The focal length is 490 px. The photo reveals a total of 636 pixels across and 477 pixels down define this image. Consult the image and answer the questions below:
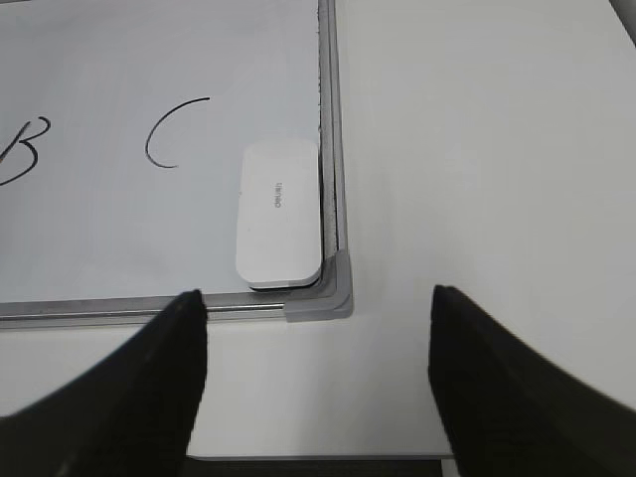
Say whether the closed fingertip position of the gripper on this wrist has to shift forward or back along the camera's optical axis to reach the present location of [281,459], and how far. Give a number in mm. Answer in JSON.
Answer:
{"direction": "forward", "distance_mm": 177}

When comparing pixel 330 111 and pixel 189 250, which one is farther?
pixel 330 111

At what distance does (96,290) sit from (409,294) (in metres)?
0.232

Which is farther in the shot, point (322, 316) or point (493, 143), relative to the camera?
point (493, 143)

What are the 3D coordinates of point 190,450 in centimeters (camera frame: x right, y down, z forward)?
(-8.0, 14.2, 30.4)

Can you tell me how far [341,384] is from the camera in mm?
318

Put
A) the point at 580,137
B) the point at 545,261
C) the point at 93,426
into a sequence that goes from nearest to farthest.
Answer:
1. the point at 93,426
2. the point at 545,261
3. the point at 580,137

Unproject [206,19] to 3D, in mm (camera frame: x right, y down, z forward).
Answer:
(-130, -229, 558)

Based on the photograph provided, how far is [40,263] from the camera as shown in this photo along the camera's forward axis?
0.387m

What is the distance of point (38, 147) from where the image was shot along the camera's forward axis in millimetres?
462

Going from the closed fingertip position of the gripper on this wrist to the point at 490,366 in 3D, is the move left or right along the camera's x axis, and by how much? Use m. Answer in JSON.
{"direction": "right", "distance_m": 0.030}

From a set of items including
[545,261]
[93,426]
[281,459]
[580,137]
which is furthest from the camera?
[580,137]

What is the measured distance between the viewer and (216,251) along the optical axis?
0.379 m

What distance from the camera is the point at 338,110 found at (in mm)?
454

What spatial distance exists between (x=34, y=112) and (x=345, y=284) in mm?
372

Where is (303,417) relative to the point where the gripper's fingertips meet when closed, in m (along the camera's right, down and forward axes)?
(-0.009, 0.099, 0.187)

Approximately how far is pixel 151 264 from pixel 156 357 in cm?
30.6

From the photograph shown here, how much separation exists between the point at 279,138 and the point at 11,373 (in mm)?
273

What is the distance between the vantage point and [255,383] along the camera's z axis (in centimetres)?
32.3

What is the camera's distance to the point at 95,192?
0.424 metres

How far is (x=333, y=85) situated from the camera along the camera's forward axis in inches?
18.65

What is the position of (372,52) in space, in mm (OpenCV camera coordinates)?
(54, -174, 505)

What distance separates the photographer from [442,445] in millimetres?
292

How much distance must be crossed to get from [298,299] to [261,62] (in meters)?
0.279

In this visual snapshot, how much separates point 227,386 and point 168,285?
9.0 cm

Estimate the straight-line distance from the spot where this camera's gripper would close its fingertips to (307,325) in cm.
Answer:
22.7

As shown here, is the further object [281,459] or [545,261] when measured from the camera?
[545,261]
